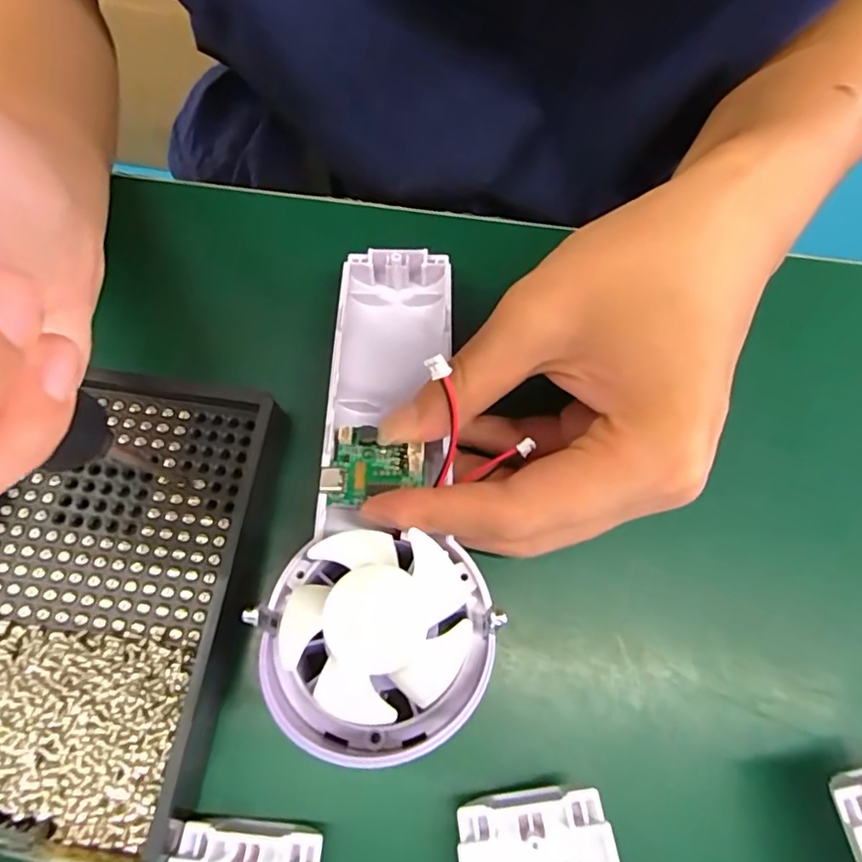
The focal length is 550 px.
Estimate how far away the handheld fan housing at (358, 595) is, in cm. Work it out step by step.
Opposite edges: (447, 255), (302, 750)
Real span ≈ 17.1 cm
Span in pixels = √((447 - 302)² + (750 - 255)²) = 516 px
Depth = focal length · real span / span in pixels = 550 · 17.1 / 516 = 18.2 cm
